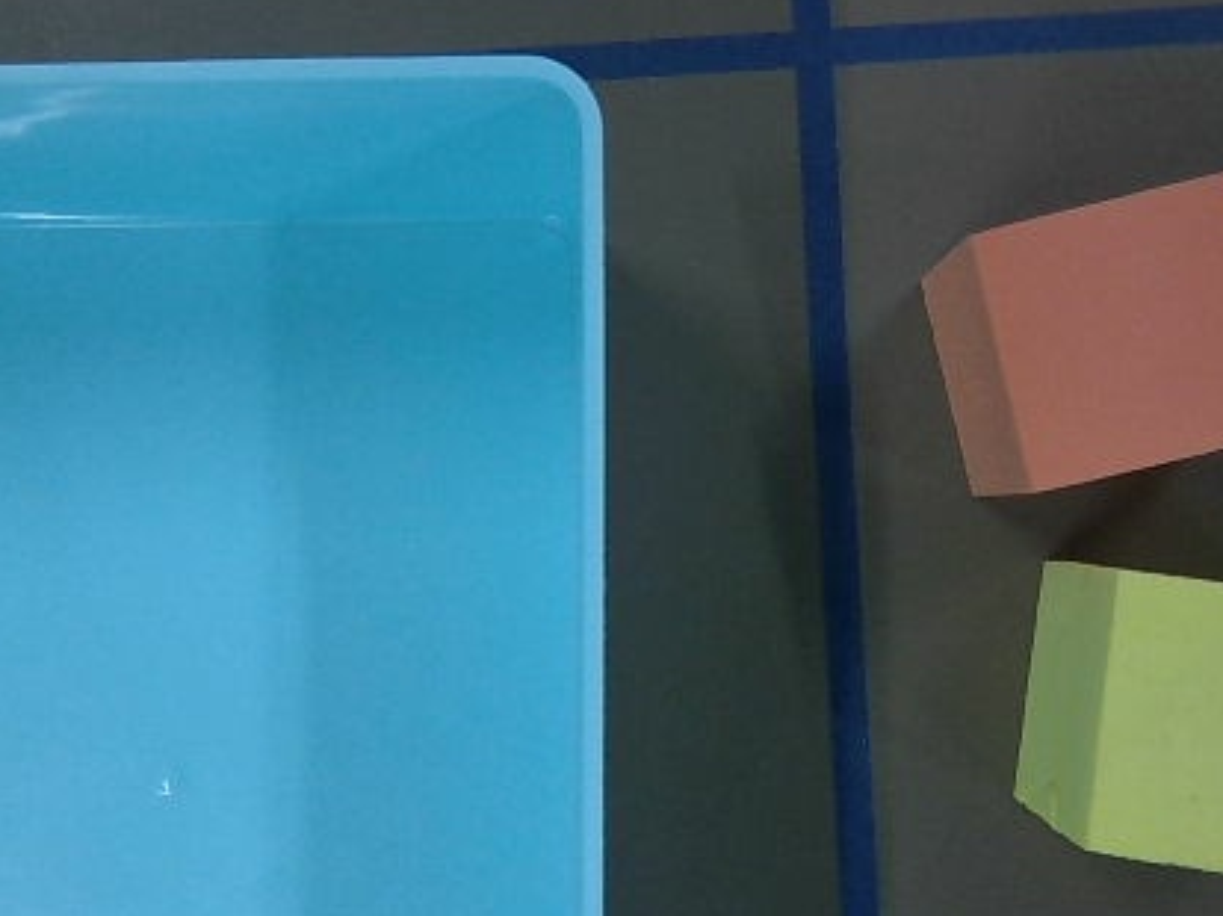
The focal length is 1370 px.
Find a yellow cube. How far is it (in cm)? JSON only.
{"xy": [1206, 722], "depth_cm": 30.6}
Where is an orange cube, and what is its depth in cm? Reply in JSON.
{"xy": [1115, 332], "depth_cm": 30.8}
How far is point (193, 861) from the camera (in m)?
0.37
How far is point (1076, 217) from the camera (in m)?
0.31
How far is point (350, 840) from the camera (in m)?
0.37
